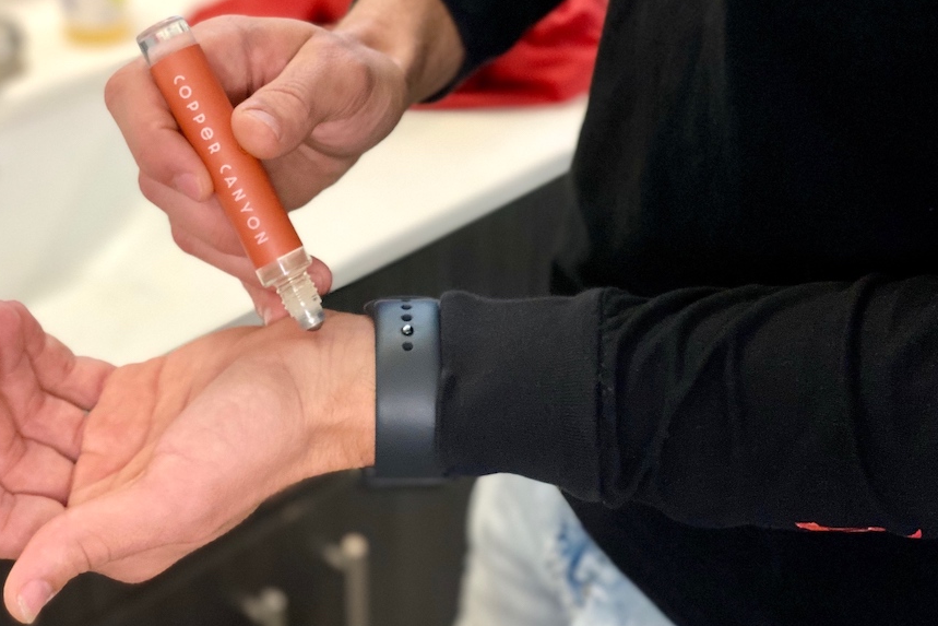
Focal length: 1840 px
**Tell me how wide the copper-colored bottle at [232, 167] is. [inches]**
0.6 in

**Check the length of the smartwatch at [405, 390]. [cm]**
6.0 cm

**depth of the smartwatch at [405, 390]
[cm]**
59.6 cm

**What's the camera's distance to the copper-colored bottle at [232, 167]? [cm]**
60.3 cm

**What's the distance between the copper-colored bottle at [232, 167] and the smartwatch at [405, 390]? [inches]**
3.6 in

